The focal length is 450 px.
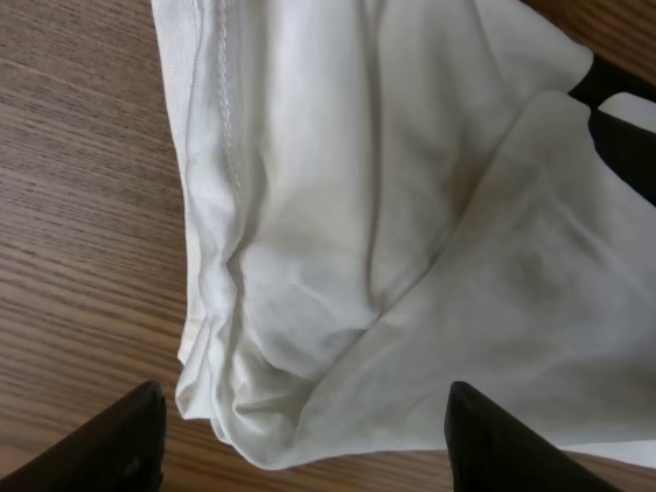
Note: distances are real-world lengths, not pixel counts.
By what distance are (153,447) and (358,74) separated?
4.31 inches

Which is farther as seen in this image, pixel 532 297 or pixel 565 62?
pixel 532 297

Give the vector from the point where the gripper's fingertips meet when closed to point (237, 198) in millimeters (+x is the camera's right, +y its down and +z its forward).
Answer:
(-24, -49, 46)

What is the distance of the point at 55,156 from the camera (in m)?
0.141

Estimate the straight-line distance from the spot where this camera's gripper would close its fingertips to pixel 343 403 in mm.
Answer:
89

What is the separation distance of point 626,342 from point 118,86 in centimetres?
21.2

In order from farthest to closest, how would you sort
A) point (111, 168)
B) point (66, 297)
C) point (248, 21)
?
point (66, 297), point (111, 168), point (248, 21)

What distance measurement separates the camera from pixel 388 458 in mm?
244

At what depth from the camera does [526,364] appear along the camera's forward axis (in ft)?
0.603

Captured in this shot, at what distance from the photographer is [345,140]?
13.7 cm

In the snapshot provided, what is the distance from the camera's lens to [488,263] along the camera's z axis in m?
0.163

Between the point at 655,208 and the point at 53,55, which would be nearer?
the point at 53,55

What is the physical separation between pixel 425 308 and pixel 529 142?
67 millimetres

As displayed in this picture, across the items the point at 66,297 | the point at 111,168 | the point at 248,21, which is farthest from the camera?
the point at 66,297

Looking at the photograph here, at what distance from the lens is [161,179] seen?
0.149 meters

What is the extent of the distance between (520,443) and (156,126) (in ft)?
0.426

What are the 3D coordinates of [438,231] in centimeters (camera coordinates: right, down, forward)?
(3.9, -0.5, 15.9)

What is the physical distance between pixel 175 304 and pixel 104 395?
66 mm

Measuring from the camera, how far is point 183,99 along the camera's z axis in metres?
0.128

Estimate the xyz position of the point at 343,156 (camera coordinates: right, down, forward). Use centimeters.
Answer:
(0.5, -2.8, 13.9)

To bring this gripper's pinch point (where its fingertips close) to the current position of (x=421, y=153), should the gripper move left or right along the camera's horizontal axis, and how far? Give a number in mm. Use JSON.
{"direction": "right", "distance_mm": 35}

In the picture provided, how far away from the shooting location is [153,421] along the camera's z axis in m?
0.088

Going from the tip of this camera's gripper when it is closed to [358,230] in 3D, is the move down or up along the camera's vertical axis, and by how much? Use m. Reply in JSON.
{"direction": "up", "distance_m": 0.039}

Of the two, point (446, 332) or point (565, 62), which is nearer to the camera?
point (565, 62)

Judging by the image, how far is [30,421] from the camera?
20.4 centimetres

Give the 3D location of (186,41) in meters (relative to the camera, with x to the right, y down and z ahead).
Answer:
(-0.040, -0.058, 0.123)

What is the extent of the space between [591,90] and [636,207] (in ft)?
0.150
